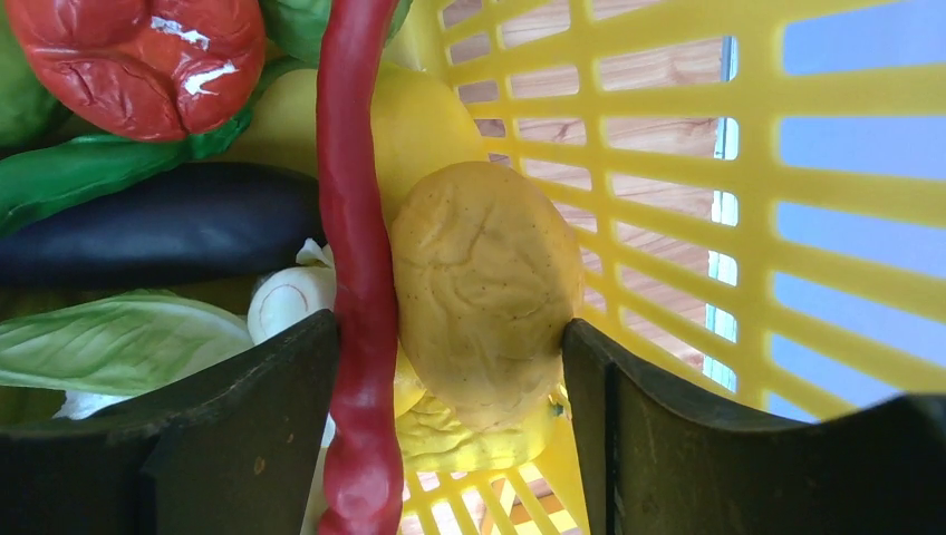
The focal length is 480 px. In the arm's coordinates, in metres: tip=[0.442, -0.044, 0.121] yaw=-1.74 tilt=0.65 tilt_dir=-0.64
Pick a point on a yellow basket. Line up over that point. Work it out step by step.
Yellow basket: pixel (582, 77)
Going straight down, the gripper lands at: (449, 322)
Offset right in the picture ≈ 0.038 m
Offset up in the picture ≈ 0.071 m
Picture right, in the arm's axes = (cos(yaw), sin(yaw)) = (cos(-1.74), sin(-1.74)) = (-0.168, -0.986)
Picture up, in the arm's axes = (-sin(yaw), cos(yaw)) = (0.986, -0.168)
Move = offset right × picture right + offset up × picture up = 0.038 × (-0.168, -0.986) + 0.071 × (0.986, -0.168) = (0.064, -0.049) m
Goal = tip + move = (0.442, -0.044) + (0.064, -0.049) = (0.506, -0.093) m
Length of the move = √(0.064² + (-0.049)²) = 0.081 m
Lined up to begin with (within 0.02 m)? 0.081 ≥ 0.02, so no
